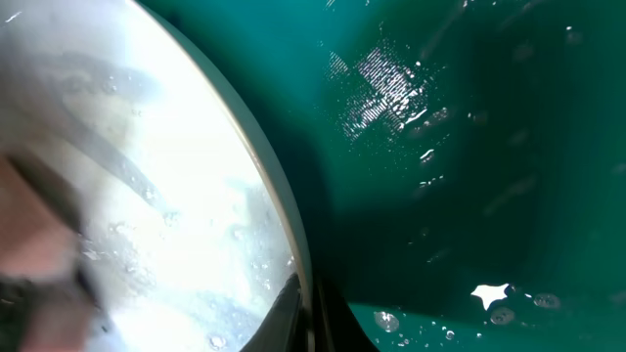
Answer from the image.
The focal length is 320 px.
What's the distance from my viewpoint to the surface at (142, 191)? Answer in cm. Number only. 11.1
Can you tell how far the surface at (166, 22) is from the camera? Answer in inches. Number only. 3.5
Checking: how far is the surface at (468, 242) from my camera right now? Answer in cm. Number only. 7.8
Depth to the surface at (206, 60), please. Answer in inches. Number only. 3.5
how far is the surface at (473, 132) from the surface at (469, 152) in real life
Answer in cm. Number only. 0.4
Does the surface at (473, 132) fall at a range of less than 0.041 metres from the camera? no
